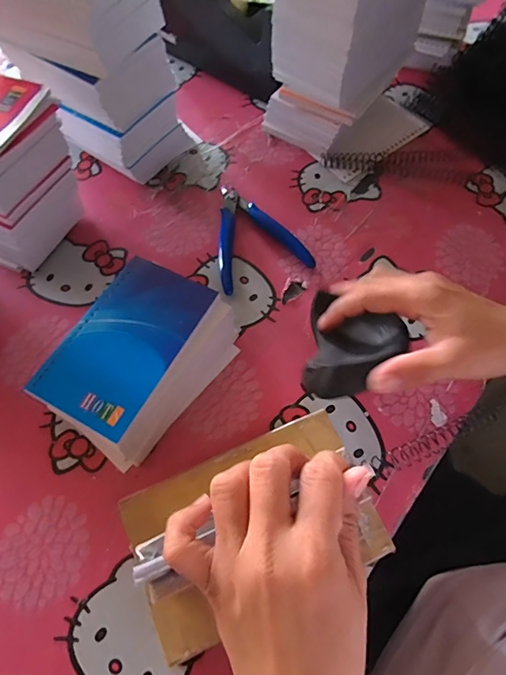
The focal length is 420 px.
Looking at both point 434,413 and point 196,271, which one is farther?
point 196,271

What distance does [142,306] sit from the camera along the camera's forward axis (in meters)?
0.317

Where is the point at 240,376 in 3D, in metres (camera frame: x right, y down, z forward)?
(-0.011, 0.032, 0.341)

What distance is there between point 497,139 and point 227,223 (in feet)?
1.017

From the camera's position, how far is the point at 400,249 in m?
0.392

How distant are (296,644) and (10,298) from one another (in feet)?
1.160

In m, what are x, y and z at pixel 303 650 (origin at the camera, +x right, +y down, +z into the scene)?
(0.021, 0.128, 0.171)

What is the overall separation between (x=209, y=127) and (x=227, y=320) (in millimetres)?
268

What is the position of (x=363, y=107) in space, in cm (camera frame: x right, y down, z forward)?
(10.6, -22.1, 40.2)

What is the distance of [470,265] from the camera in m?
0.385

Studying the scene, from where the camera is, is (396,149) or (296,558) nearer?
(296,558)

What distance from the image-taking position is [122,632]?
268 millimetres

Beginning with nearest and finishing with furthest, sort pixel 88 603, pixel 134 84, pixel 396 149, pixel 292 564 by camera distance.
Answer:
1. pixel 292 564
2. pixel 88 603
3. pixel 134 84
4. pixel 396 149

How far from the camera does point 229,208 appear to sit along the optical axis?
16.07 inches

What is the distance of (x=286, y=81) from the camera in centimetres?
40.6

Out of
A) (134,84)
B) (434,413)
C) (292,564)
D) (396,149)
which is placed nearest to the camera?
(292,564)

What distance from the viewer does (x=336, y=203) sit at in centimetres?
42.0

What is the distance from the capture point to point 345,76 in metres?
0.363

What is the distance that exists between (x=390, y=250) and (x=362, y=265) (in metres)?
0.032

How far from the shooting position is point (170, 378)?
296mm

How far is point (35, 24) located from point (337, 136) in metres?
0.270

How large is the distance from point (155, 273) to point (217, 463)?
6.04 inches

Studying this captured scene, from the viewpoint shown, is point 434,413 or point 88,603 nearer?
point 88,603
